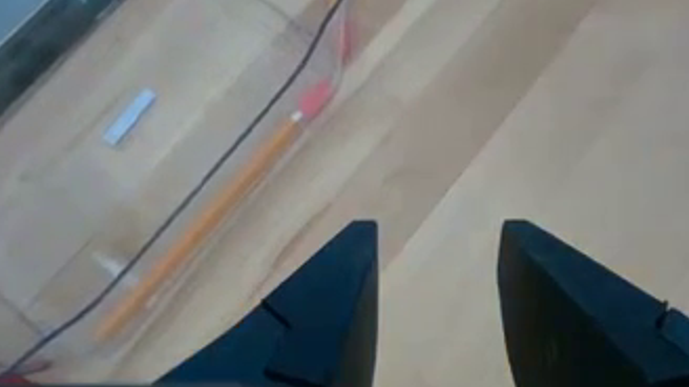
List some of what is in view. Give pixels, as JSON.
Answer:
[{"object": "clear bin", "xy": [97, 139]}]

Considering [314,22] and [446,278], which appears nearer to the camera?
[446,278]

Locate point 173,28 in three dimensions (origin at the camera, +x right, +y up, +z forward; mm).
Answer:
(-107, 104, 427)

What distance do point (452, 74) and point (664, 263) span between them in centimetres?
16.2

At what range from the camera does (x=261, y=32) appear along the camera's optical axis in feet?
1.39

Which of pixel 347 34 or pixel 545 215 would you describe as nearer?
pixel 545 215

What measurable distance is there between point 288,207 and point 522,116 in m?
0.15

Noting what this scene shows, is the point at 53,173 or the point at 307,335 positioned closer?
the point at 307,335

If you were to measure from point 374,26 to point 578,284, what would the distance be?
35.7cm

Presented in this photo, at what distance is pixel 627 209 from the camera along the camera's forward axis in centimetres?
37.9

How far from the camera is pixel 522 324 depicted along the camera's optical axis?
0.10 metres

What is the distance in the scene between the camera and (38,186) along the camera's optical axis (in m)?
0.41

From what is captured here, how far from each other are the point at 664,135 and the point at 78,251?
1.131ft

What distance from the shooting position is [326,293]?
0.08 metres

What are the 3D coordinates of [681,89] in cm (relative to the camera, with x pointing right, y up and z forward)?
(20.3, 6.3, 39.6)

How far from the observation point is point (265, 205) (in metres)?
0.39

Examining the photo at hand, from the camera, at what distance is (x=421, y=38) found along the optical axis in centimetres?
41.5

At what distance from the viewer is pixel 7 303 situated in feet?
1.28
